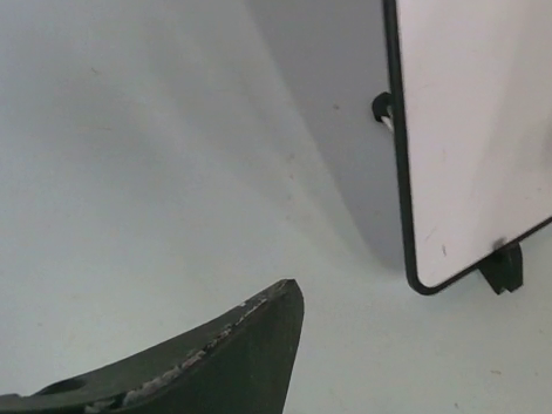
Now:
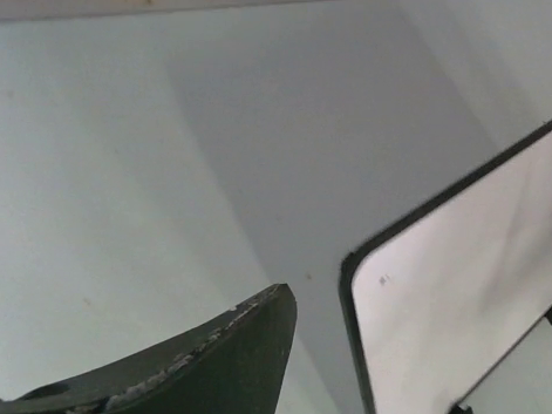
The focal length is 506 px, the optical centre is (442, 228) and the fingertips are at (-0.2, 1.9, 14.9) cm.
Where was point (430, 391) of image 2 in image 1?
[481, 218]
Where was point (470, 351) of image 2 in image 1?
[529, 191]
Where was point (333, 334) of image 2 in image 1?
[365, 166]
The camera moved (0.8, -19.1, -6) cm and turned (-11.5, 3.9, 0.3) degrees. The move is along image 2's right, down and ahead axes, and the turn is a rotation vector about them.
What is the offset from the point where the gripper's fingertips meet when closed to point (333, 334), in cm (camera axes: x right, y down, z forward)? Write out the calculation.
Match in image 1: (365, 166)
Lens distortion: small
Corrected for the turn = (365, 166) rotated by (11.5, -3.9, -0.3) degrees = (324, 58)
Disparity in y = 58 − 334 = -276 px
Pixels from centre = 58 − 228 = -170 px
Depth = (focal length × move down − pixels from centre × move ahead) / disparity = (506 × (-19.1) − (-170) × (-6)) / (-276) = (-9664.6 − 1020) / (-276) = -10684.6 / (-276) = 38.7 cm
Right of the camera = (x − centre x) × depth / focal length = (333 − 442) × 38.7 / 506 = -8.3 cm
Down from the camera = (y − centre y) × depth / focal length = (334 − 228) × 38.7 / 506 = 8.1 cm
Offset = (right, down, depth) − fingertips = (-8.3, 8.1, 38.7) − (-0.2, 1.9, 14.9) = (-8.1, 6.2, 23.8) cm
Between the fingers? no
